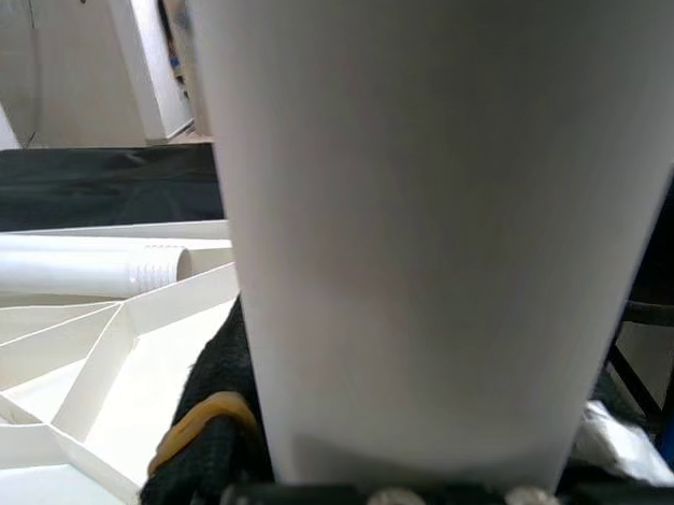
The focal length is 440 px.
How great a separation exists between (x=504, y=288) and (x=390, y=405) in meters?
0.024

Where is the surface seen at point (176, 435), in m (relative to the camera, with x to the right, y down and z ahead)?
(-0.024, 0.027, 0.066)

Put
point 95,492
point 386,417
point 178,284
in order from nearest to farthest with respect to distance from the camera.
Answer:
1. point 386,417
2. point 95,492
3. point 178,284

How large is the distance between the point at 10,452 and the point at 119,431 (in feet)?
0.159

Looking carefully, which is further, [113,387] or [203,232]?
[203,232]

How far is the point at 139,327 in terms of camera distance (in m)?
0.300

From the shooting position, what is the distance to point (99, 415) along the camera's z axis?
23.9cm

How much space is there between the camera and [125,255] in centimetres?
33.4

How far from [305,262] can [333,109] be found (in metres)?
0.019

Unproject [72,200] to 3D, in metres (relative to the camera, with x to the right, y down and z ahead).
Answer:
(-0.299, -0.059, 0.493)

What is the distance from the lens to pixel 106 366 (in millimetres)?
266

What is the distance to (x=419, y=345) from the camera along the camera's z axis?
0.187ft

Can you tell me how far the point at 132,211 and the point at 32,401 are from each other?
0.253 m

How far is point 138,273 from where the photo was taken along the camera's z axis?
0.327 m

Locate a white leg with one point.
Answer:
(425,230)

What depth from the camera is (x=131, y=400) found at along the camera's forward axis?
24.9 cm

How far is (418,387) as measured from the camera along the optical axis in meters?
0.060

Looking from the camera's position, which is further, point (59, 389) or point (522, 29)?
point (59, 389)
